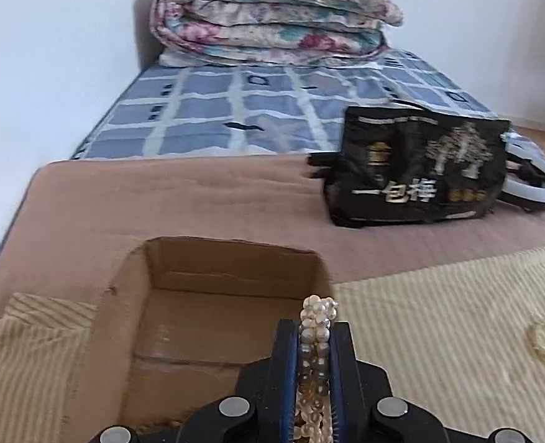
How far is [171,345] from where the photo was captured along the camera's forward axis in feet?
1.00

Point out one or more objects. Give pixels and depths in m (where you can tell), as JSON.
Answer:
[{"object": "open cardboard box", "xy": [209, 273], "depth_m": 0.346}, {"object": "white pearl bracelet", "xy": [317, 340]}]

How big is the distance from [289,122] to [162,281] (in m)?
0.47

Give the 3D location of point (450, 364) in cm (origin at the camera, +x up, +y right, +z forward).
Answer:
(-12.9, 15.9, 30.1)

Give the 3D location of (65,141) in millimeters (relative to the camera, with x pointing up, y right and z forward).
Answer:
(145, -375, 610)

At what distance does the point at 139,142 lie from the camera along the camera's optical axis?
65.5 cm

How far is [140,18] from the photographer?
97.7 centimetres

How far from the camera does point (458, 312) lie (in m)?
0.35

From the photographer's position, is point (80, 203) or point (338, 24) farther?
point (338, 24)

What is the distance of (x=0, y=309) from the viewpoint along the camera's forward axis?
12.67 inches

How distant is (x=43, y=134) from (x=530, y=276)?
0.73 m

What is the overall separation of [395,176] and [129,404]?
36.4 centimetres

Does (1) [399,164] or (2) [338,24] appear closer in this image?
(1) [399,164]

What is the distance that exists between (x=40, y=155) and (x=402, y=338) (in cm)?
56.7

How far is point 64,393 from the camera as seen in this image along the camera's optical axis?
261 mm

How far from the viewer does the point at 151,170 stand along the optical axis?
1.763 ft

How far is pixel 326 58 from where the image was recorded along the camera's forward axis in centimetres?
108.1

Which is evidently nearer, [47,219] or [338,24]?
[47,219]
